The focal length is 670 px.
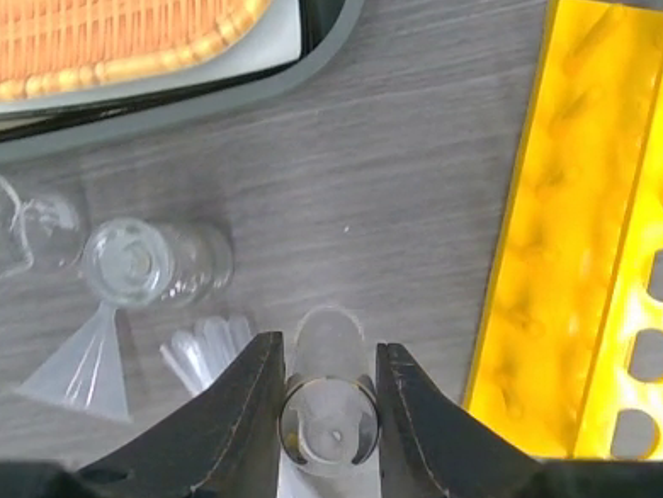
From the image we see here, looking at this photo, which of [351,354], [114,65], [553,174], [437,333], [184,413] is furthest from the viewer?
[437,333]

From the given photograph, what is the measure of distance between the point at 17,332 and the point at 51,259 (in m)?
0.063

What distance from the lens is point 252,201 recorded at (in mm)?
369

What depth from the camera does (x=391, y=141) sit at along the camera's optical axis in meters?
0.360

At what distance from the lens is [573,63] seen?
1.079 ft

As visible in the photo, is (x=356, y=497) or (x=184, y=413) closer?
(x=184, y=413)

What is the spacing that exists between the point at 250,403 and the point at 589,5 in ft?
1.010

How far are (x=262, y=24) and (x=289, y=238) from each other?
0.362ft

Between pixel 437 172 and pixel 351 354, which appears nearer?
pixel 351 354

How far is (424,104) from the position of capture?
14.08 inches

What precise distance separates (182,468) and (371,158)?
29.5 cm

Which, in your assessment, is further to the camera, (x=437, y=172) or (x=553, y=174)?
(x=437, y=172)

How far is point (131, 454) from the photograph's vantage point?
0.082m

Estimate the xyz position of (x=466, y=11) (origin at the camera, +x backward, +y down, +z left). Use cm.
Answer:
(-35.6, -12.6, -7.1)

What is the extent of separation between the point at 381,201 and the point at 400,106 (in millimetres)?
52

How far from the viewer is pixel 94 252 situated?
28.7cm

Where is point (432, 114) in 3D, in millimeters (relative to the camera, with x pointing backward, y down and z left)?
(-357, -71, -54)

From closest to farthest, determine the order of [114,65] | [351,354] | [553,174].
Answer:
[351,354]
[114,65]
[553,174]

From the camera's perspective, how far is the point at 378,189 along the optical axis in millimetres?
360

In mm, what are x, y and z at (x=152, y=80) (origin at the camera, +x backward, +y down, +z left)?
(-335, -83, 89)

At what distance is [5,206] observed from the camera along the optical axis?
33.2cm

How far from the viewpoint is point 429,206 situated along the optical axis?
1.168 ft

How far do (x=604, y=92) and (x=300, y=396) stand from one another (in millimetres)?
260
